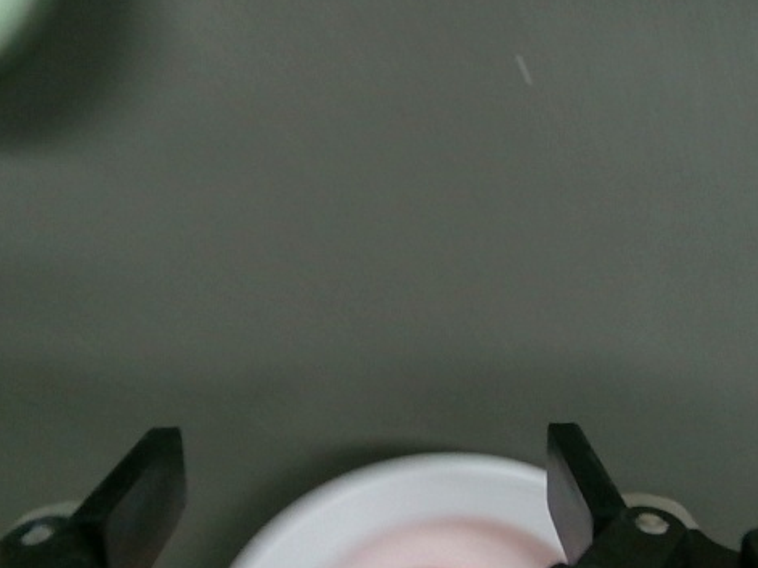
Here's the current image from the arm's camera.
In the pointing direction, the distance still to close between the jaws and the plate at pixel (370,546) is 4.9 inches.
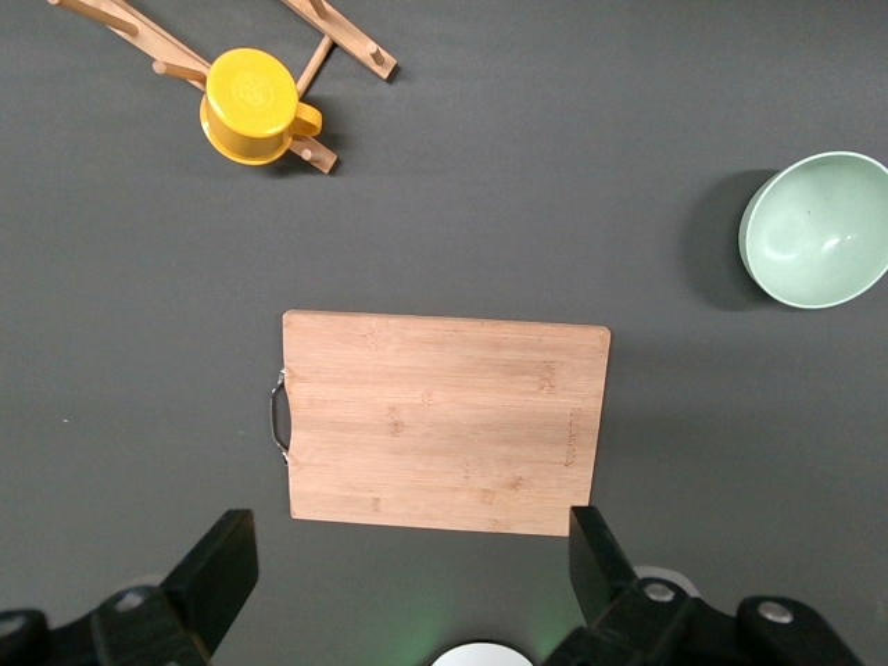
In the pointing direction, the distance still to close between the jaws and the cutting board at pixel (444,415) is 15.8 inches.
